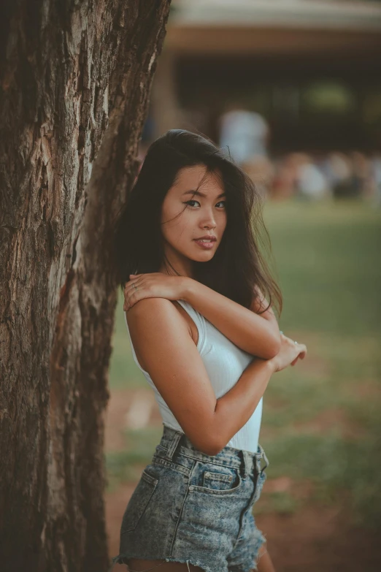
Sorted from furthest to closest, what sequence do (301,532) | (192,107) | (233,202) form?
(192,107), (301,532), (233,202)

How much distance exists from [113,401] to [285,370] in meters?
1.60

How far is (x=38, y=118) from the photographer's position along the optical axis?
1.61 meters

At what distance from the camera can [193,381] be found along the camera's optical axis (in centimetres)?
172

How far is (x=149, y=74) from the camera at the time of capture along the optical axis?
210cm

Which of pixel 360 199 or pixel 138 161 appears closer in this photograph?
pixel 138 161

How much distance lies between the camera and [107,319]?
96.4 inches

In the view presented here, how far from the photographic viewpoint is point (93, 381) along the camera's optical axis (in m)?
2.49

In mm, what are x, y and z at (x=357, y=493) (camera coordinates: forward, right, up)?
(3789, 958, -1190)

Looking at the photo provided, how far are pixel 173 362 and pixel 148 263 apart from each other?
1.46 ft

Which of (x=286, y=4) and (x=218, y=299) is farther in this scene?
(x=286, y=4)

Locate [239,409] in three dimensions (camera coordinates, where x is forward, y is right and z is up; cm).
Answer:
(178, 13, -33)

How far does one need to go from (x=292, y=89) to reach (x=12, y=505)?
24.1 meters

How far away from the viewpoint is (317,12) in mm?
18828

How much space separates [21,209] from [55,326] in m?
0.54

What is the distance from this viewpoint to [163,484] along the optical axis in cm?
181

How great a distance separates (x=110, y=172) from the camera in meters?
2.25

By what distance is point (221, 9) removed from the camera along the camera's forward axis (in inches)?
730

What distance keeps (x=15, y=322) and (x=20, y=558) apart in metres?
0.79

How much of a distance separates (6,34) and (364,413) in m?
4.12

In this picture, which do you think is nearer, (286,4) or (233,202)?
(233,202)

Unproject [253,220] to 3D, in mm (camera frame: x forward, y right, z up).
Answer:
(2166, 207, 216)

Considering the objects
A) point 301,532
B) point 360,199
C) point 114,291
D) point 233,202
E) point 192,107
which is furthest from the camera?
point 192,107
